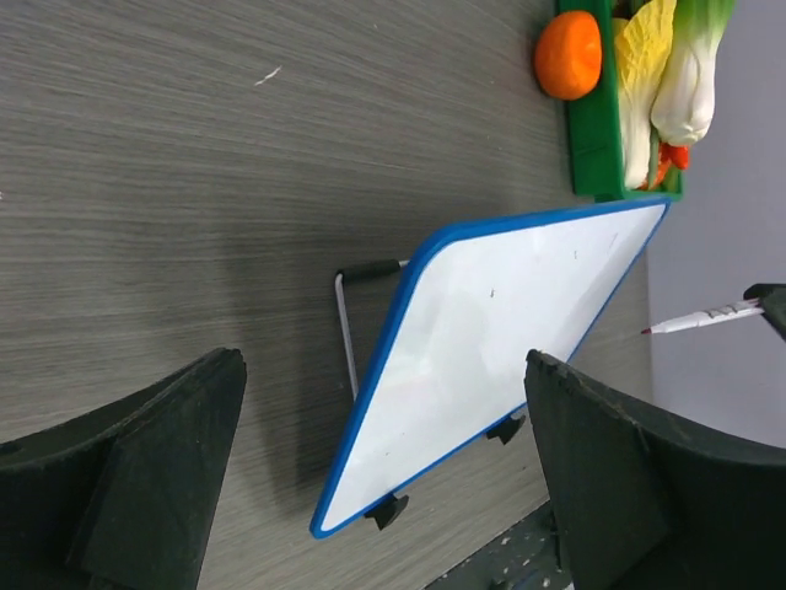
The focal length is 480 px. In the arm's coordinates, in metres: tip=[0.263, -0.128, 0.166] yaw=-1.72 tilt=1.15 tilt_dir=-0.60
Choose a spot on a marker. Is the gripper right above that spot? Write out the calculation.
Marker: pixel (746, 307)
Going straight down, the gripper lands at: (189, 350)
Gap right in the image ~ 0.287 m
Gap up in the image ~ 0.025 m
Image right, in the arm's axes = (cos(yaw), sin(yaw)) = (cos(-1.72), sin(-1.72)) = (-0.149, -0.989)
Image up, in the arm's axes = (-sin(yaw), cos(yaw)) = (0.989, -0.149)
Move = gap right * image right + gap up * image up = 0.287 * (-0.149, -0.989) + 0.025 * (0.989, -0.149) = (-0.018, -0.288) m
Goal = tip + move = (0.263, -0.128) + (-0.018, -0.288) = (0.245, -0.416) m
Distance to move = sqrt((-0.018)**2 + (-0.288)**2) = 0.289 m
Lined up (within 0.02 m)? 0.289 >= 0.02, so no
